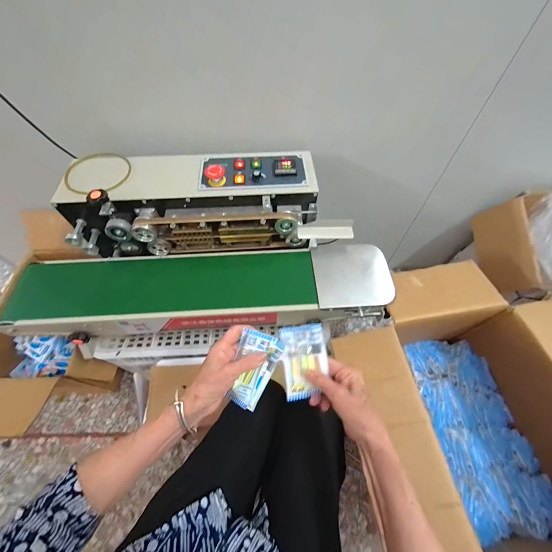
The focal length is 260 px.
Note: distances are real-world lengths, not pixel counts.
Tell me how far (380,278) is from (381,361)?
0.572 ft

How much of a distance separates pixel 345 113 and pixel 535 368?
0.72 meters

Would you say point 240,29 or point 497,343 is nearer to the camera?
point 240,29

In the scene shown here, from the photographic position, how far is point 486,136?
0.63 meters

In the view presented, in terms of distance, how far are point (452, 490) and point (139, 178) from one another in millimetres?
794

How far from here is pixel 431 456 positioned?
1.352ft

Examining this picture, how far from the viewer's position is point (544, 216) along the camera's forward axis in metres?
0.70

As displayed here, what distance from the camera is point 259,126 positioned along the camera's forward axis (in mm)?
658

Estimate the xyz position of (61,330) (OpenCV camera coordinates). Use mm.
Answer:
(-442, 113, 543)

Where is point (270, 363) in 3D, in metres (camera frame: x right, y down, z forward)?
(-0.008, 0.125, 0.377)

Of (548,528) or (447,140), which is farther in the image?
(447,140)

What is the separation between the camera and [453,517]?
375mm

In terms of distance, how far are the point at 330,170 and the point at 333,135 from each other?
88 mm

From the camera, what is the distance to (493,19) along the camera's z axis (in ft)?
1.71

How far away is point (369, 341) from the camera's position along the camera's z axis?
506 millimetres

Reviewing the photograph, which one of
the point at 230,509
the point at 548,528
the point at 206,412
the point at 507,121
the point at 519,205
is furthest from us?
the point at 519,205

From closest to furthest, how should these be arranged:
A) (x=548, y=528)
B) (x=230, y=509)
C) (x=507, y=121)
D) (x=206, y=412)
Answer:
(x=206, y=412), (x=230, y=509), (x=548, y=528), (x=507, y=121)

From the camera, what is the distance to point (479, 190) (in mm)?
747

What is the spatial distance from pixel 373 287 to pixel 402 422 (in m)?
0.25

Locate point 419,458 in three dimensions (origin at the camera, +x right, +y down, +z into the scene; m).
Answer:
(0.227, 0.289, 0.416)

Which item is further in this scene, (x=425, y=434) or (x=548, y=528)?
(x=548, y=528)

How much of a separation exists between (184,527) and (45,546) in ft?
0.54

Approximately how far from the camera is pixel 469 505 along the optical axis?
1.702 feet
